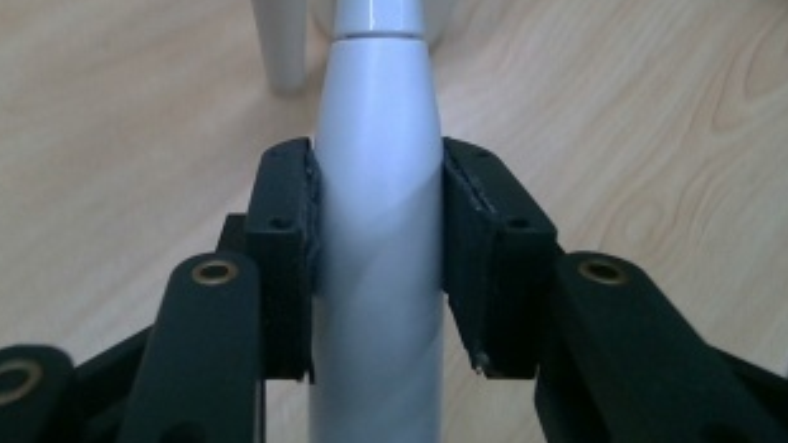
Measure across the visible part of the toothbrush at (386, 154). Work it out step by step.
Physical size: about 2.1 cm
Edge pixels: (317, 153), (441, 156)
Apparent size = sqrt((441 - 317)^2 + (156 - 153)^2) = 124 px
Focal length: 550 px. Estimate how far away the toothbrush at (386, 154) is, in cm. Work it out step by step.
Depth = focal length * physical size / apparent size = 550 * 2.1 / 124 = 9.3 cm
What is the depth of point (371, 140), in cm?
9.0
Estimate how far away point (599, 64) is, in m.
0.272
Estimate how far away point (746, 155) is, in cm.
25.4
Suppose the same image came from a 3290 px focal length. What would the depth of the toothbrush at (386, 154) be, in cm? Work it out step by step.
Depth = focal length * physical size / apparent size = 3290 * 2.1 / 124 = 55.7 cm
